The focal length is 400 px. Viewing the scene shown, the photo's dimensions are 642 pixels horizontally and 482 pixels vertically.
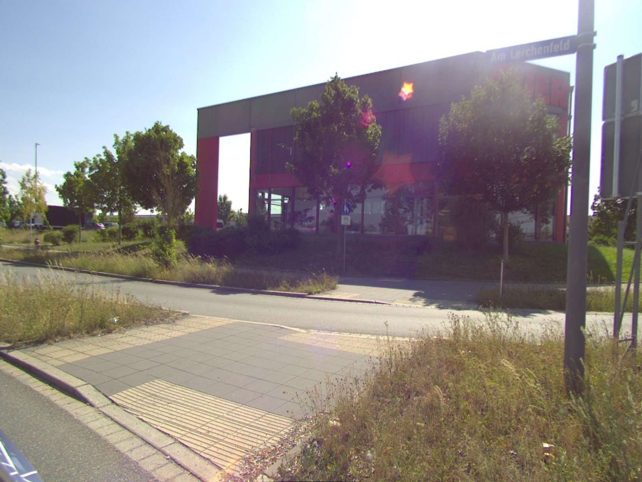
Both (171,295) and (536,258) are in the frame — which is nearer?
(171,295)

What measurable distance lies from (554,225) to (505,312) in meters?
19.6

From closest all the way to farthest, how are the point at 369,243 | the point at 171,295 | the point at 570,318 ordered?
1. the point at 570,318
2. the point at 171,295
3. the point at 369,243

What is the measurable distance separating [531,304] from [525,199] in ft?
26.6

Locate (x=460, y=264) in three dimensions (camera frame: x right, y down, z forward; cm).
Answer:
(628, 102, 1818)

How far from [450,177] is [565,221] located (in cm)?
1392

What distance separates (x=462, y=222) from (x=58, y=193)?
96.8ft

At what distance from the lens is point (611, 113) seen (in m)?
4.69

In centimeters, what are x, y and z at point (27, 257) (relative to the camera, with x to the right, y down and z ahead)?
(-1511, 83, 2034)

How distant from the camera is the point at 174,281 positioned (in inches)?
560

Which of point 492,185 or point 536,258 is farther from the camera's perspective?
point 536,258

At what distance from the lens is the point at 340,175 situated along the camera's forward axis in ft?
60.7

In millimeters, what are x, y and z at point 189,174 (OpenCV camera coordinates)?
(-8370, -4120, 25337)

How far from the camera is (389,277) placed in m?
16.8

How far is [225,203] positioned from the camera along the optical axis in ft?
184

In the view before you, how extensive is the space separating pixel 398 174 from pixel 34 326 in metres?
22.6

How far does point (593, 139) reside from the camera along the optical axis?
10.7ft

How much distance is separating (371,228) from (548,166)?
14846 mm

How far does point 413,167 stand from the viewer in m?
25.2

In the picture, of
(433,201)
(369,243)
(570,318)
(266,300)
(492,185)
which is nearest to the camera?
(570,318)

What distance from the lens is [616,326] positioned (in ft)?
25.3

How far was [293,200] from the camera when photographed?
2983 cm
